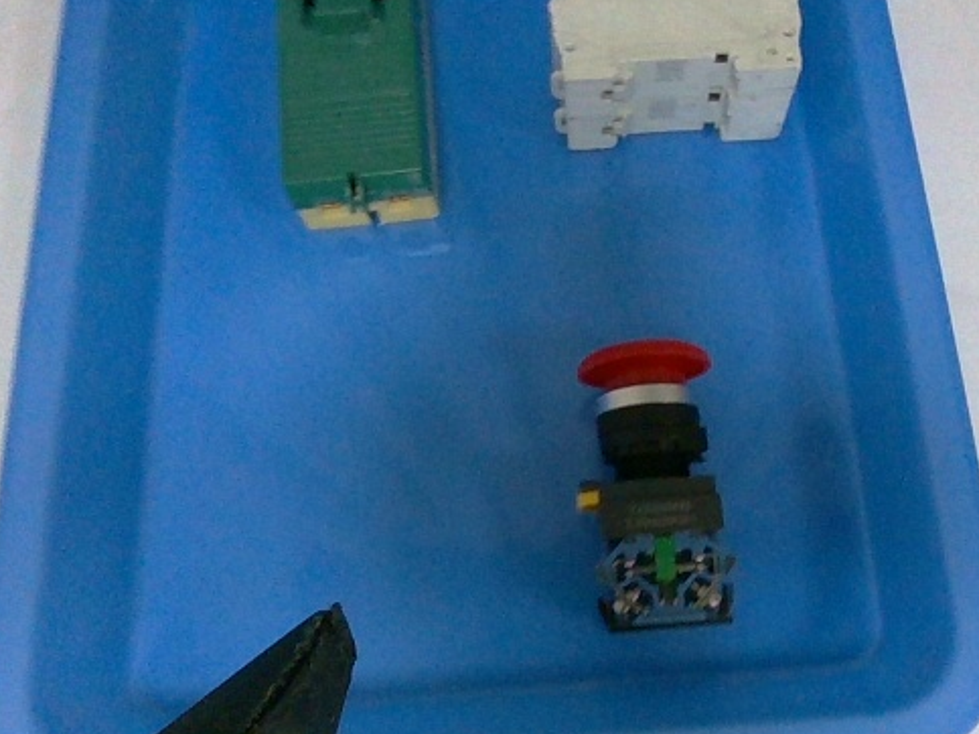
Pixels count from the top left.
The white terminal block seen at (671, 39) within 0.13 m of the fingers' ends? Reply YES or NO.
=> NO
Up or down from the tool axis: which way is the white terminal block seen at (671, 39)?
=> up
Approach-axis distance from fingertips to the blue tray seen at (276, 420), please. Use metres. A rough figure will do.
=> ~0.14 m
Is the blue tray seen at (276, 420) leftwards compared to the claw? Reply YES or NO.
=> YES
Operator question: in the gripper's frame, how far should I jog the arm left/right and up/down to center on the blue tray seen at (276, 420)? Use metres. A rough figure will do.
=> 0.11 m to the left; 0.05 m down
